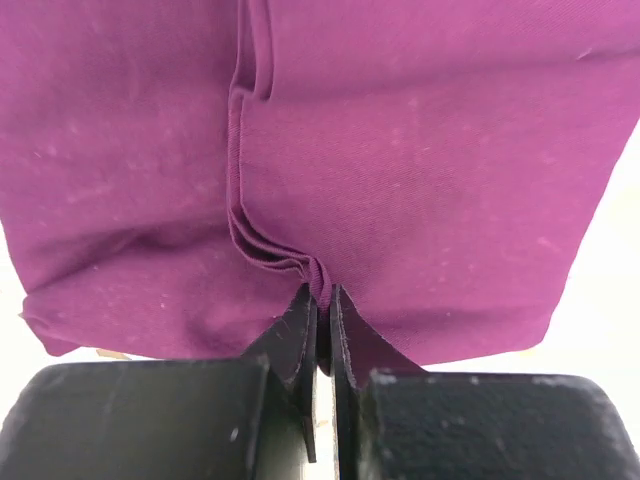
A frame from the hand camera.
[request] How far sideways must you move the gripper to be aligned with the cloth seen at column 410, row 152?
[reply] Right: 3.2cm.
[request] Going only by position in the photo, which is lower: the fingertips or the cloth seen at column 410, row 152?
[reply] The fingertips.
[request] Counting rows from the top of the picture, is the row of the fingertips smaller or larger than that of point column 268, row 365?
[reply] Smaller.
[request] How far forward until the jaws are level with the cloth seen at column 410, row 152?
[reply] 3.8cm.
